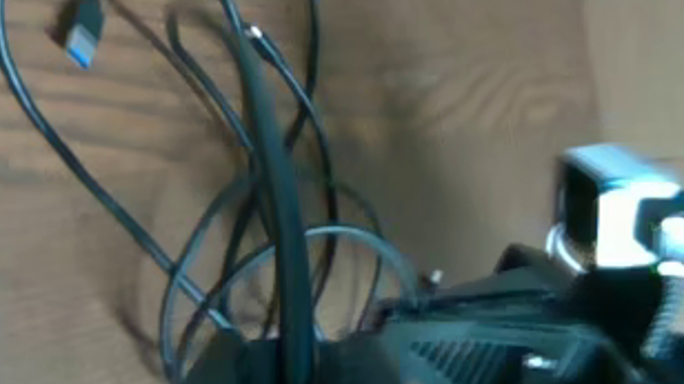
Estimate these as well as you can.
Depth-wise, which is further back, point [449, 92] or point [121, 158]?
Point [449, 92] is farther.
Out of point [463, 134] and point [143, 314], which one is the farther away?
Looks like point [463, 134].
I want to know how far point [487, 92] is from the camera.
About 662 millimeters.
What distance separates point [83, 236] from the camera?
Its depth is about 293 millimeters.
